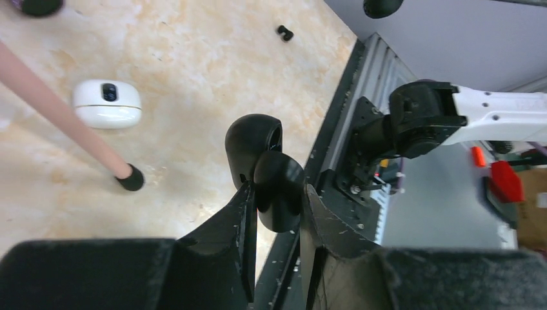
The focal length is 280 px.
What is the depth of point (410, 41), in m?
0.612
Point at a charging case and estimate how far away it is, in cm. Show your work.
Pixel: (105, 99)
Opposite edges: (107, 80), (107, 128)
Size in pixels = 128 − 80 = 48 px
Real size ≈ 4.4 cm
Depth = focal length × real size ÷ size in pixels = 280 × 4.4 ÷ 48 = 25.7 cm
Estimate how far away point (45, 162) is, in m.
0.226
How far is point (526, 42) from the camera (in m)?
0.534
